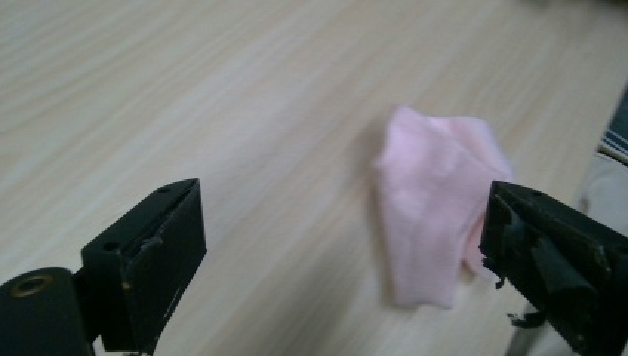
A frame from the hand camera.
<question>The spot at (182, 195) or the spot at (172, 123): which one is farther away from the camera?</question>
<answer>the spot at (172, 123)</answer>
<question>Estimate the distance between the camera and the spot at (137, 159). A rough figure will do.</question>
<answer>16 centimetres</answer>
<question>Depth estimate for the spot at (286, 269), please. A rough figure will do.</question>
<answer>15 centimetres</answer>
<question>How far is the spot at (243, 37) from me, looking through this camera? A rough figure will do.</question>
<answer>20 centimetres</answer>
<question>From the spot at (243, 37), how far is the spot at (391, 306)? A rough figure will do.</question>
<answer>18 centimetres</answer>
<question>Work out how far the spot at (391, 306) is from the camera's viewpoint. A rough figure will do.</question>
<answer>15 centimetres</answer>
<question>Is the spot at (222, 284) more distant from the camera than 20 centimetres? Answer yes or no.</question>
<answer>no</answer>
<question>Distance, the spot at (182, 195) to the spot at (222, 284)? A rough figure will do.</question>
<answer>7 centimetres</answer>
